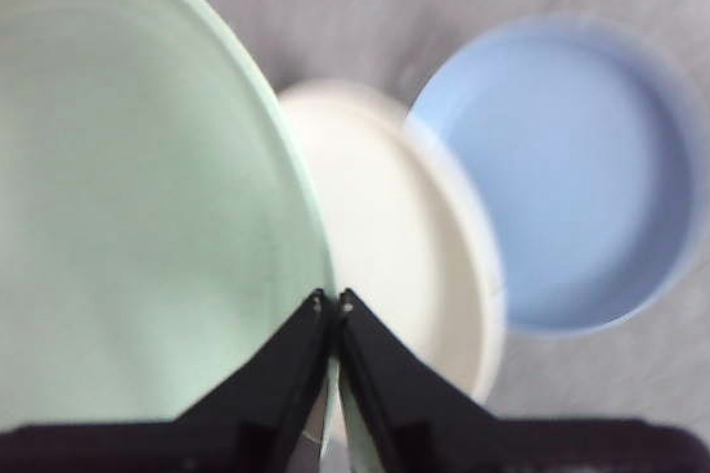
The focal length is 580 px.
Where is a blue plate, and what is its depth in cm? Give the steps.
Pixel: (573, 129)
Edges: (513, 25), (643, 303)
Size in pixels = √((643 - 513)² + (303 - 25)²) = 307 px
True size ≈ 18.8 cm
Distance from the camera = focal length × true size / size in pixels = 580 × 18.8 / 307 = 35.5 cm
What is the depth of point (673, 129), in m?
0.348
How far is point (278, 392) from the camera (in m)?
0.086
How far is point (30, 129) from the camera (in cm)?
17.4
